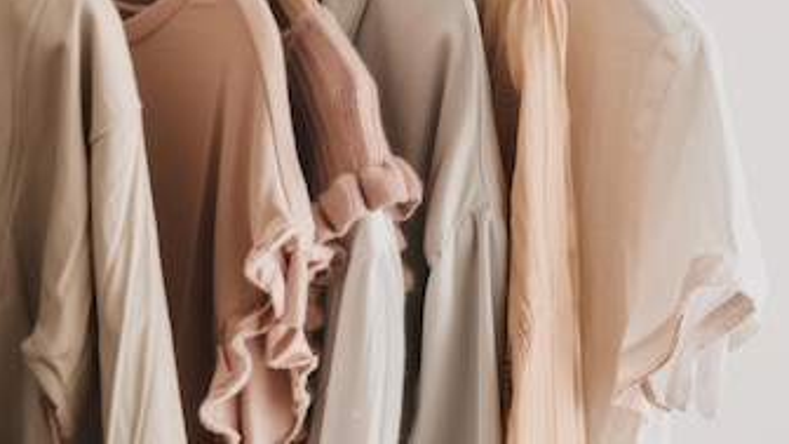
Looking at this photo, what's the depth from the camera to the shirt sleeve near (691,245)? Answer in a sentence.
The shirt sleeve near (691,245) has a depth from the camera of 149 centimeters.
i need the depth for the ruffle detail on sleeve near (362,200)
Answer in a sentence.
The ruffle detail on sleeve near (362,200) lies at roughly 143 centimeters from the camera.
